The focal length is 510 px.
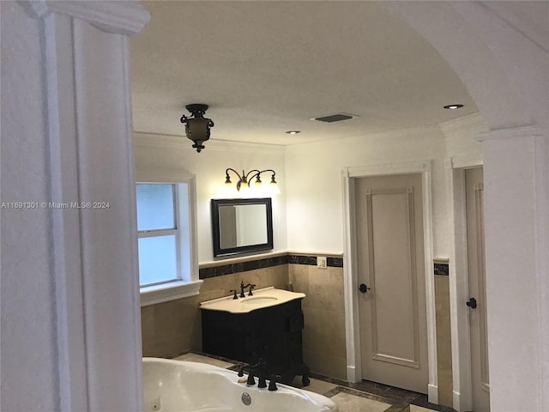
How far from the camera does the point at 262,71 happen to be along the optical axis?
2203mm

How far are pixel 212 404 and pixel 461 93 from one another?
2479mm

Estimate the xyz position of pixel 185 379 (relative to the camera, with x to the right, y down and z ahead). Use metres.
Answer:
(-0.61, 1.20, 3.50)

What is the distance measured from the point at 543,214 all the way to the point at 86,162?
1545mm

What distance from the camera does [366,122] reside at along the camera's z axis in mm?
3715

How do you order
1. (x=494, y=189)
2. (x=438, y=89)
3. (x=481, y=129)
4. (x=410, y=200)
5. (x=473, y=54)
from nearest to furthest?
(x=473, y=54) → (x=494, y=189) → (x=438, y=89) → (x=481, y=129) → (x=410, y=200)

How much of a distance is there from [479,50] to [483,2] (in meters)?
0.13

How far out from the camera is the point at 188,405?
11.3 ft

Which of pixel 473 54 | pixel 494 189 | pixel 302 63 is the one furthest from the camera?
pixel 302 63

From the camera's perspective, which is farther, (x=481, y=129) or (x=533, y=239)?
(x=481, y=129)

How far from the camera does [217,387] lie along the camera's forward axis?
3365 mm

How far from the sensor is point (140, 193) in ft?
13.1

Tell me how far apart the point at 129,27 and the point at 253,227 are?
4.14 meters

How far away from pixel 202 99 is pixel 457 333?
2.62 m

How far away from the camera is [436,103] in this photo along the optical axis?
3064mm

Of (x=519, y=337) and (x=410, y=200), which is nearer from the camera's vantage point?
(x=519, y=337)

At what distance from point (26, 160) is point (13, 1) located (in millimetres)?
183

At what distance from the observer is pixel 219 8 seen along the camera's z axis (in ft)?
4.84

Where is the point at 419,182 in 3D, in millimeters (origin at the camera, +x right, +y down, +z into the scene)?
(1216, -197, 4242)

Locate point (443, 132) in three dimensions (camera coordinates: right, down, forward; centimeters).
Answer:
(130, -56, 390)

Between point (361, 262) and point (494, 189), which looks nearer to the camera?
point (494, 189)

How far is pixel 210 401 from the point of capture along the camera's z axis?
3369mm

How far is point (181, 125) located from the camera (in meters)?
3.59
